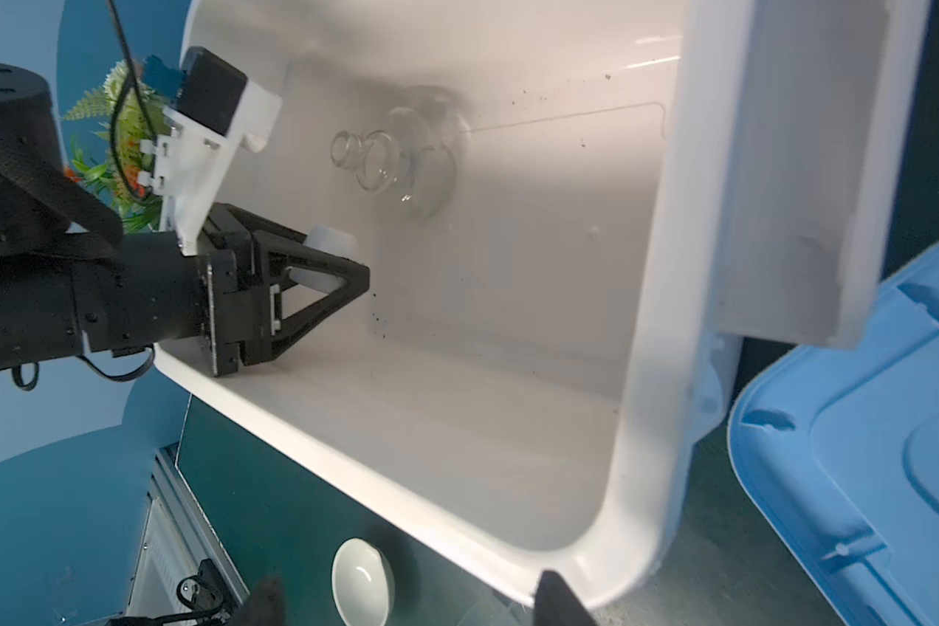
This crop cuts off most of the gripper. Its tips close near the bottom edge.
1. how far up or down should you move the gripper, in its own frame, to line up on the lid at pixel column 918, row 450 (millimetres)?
43 millimetres down.
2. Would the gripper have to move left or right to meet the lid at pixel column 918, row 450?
Right.
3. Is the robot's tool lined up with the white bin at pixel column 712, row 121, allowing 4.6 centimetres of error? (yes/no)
No.
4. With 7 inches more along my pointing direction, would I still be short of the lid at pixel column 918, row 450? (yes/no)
No.
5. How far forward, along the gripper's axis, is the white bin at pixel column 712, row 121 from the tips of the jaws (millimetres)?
48 millimetres.
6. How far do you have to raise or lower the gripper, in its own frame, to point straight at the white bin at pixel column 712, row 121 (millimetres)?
75 millimetres up.
